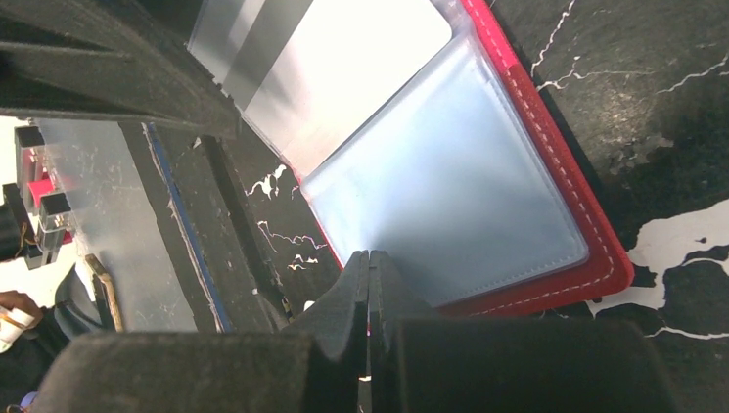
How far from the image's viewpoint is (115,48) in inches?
4.56

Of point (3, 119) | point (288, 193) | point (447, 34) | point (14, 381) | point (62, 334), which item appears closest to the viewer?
point (447, 34)

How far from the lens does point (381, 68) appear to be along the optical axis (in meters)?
0.124

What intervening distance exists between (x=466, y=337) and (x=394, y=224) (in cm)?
10.5

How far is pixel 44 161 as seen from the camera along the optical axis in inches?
26.61

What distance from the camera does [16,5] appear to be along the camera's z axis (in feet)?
0.365

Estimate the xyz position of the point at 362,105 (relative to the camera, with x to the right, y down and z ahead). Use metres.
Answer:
(-0.001, -0.032, 0.134)

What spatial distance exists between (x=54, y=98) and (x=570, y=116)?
0.146 metres

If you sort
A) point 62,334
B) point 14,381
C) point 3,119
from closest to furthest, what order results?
point 14,381 < point 62,334 < point 3,119

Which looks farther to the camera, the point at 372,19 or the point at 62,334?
the point at 62,334

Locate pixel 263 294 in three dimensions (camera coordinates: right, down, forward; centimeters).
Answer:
(-5.9, 5.1, 25.1)

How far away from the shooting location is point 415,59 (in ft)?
0.380

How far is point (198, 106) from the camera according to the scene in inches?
5.06

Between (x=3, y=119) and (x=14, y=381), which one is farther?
(x=3, y=119)

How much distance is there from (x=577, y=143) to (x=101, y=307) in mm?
655

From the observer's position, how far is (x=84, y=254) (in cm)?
64.2

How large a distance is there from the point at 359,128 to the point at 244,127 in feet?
0.295

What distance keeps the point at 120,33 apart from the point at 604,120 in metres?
0.122

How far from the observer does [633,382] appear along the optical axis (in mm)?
33

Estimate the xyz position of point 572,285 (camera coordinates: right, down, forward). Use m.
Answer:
(0.051, 0.019, 0.102)

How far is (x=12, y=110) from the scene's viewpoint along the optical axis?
0.128 m

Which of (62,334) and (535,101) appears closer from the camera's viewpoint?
(535,101)

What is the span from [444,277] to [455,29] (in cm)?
7.0
